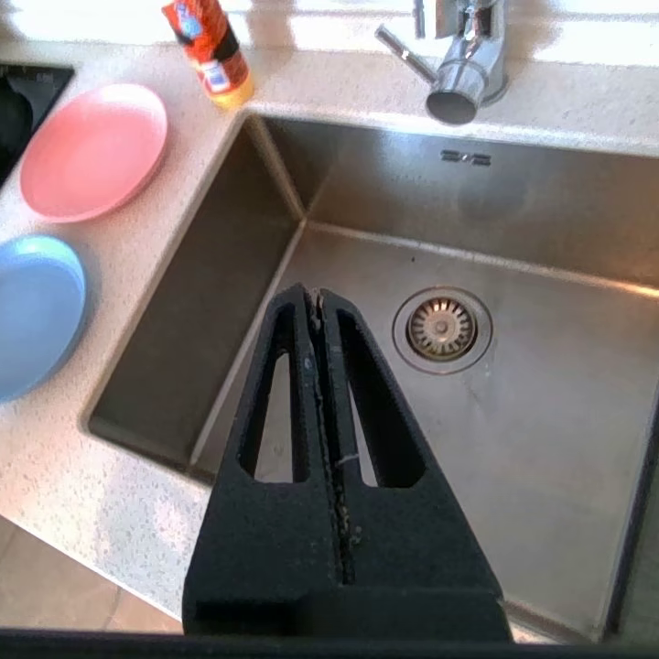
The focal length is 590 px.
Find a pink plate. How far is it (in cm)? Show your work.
Location: (97, 145)
Edge pixels: (35, 210), (157, 96)
Size in pixels = √((157 − 35)² + (210 − 96)²) = 167 px
Actual size ≈ 19.7 cm
Distance from the camera = focal length × actual size / size in pixels = 590 × 19.7 / 167 = 69.6 cm
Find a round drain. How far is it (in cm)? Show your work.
Location: (443, 317)
Edge pixels: (394, 330), (491, 330)
Size in pixels = 491 − 394 = 97 px
Actual size ≈ 11.1 cm
Distance from the camera = focal length × actual size / size in pixels = 590 × 11.1 / 97 = 67.5 cm
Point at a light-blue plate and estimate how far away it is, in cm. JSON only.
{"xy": [8, 323], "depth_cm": 64.9}
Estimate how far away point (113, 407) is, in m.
0.600
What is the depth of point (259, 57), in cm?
68.6
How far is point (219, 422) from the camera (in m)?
0.734
